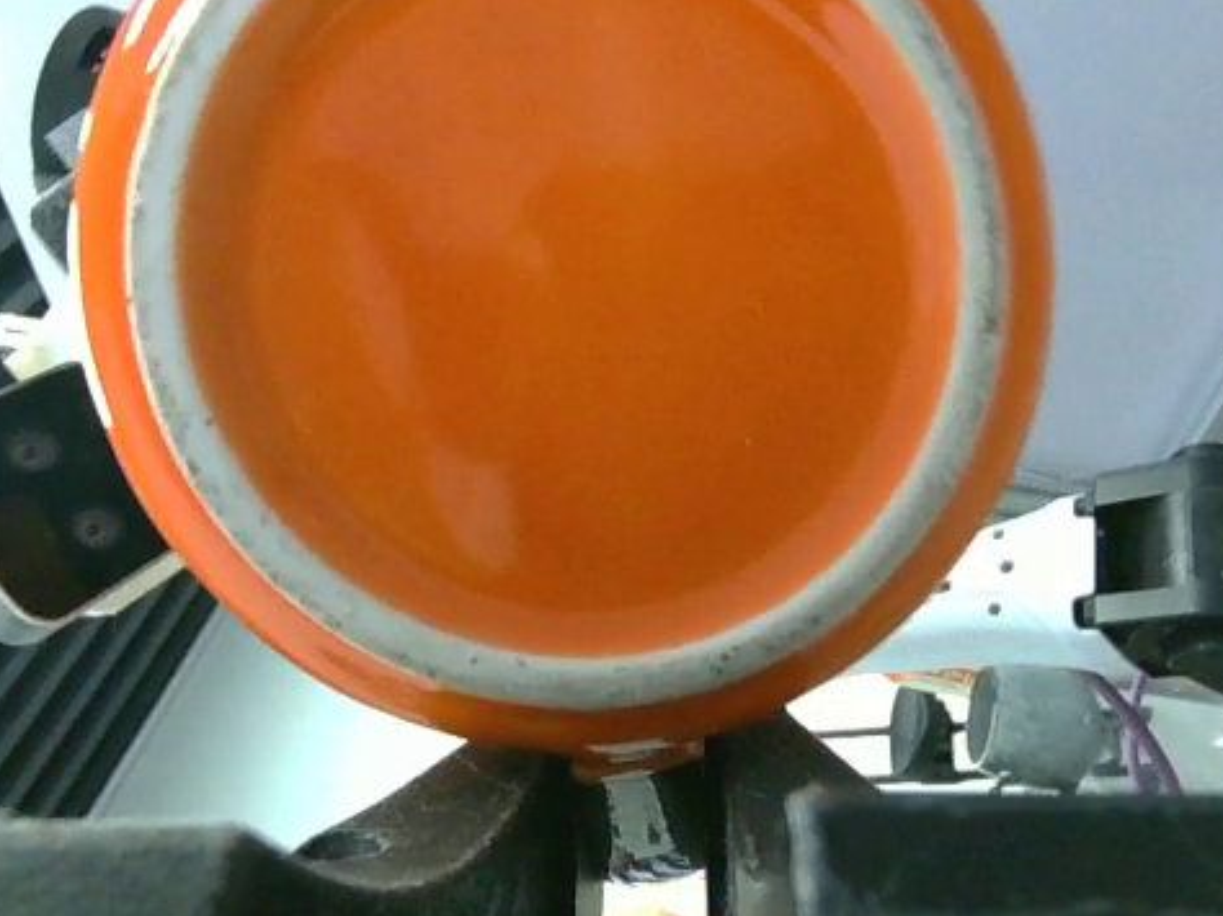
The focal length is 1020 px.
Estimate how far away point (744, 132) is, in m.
0.093
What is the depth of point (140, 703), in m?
2.922
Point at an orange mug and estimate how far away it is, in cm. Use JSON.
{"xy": [566, 272], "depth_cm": 9.6}
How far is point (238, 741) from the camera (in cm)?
285.4
